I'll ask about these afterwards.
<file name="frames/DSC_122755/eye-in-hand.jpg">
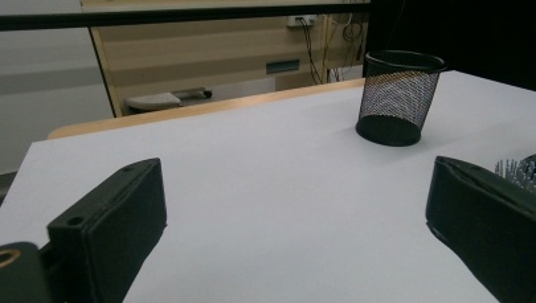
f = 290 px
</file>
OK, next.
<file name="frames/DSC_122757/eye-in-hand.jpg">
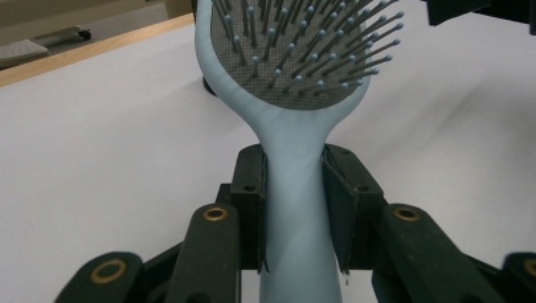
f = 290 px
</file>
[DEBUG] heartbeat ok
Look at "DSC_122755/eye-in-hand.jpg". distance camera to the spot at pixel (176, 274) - 7.9 inches
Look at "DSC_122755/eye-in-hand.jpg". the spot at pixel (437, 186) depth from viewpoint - 3.4 inches
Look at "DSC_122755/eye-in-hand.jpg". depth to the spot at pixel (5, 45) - 41.0 inches
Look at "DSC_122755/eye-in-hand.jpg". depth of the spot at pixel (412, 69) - 12.3 inches
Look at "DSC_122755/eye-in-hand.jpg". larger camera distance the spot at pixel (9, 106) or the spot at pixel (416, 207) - the spot at pixel (9, 106)
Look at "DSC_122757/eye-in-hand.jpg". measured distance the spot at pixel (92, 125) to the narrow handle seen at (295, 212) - 9.5 inches
